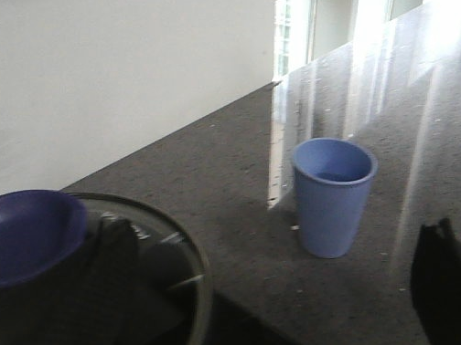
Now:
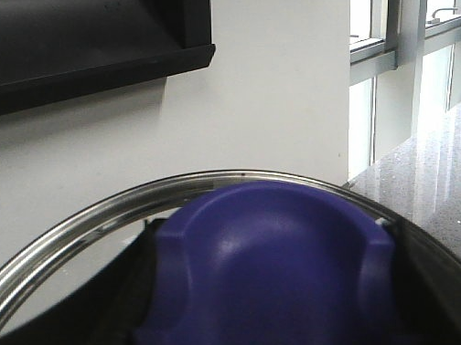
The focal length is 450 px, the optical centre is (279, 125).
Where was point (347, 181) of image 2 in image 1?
[271, 80]
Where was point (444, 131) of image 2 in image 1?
[373, 44]
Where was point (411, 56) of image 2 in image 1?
out of view
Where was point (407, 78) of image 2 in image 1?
out of view
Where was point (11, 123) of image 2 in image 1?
out of view
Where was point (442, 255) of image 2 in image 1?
on the gripper
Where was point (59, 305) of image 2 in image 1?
on the gripper
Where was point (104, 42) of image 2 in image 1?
out of view
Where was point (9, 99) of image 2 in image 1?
out of view
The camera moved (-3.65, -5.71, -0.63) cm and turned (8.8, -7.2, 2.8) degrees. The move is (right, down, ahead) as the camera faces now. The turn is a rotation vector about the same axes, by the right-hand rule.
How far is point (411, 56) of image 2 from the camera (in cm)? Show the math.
Same point in image 1: out of view, so can't triangulate
Depth by eye ≈ 159.4 cm
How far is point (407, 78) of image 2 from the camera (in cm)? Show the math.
Same point in image 1: out of view, so can't triangulate
Depth by eye ≈ 162.0 cm
